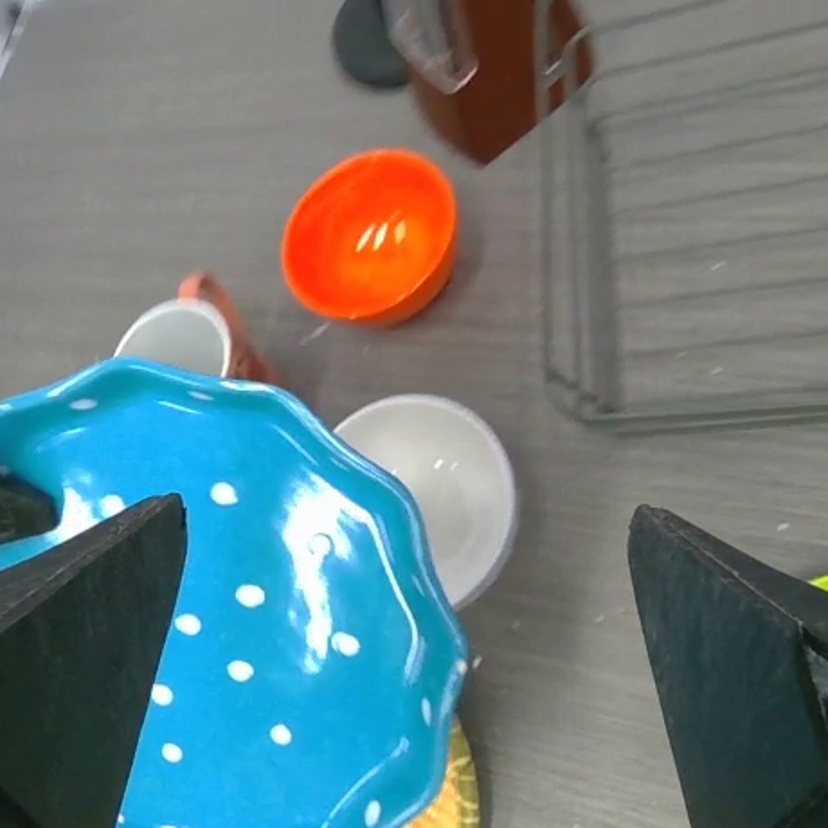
<question>Is the white bowl seen at <443, 479> to the gripper's left or to its right?</question>
<answer>Right, that's it.</answer>
<question>Is the pinkish mug seen at <186, 328> further left than the gripper is? (yes/no)</question>
<answer>Yes.</answer>
<question>Is the white bowl seen at <443, 479> still farther away than 3 inches along the line the tool tip is pointing? (yes/no)</question>
<answer>Yes.</answer>
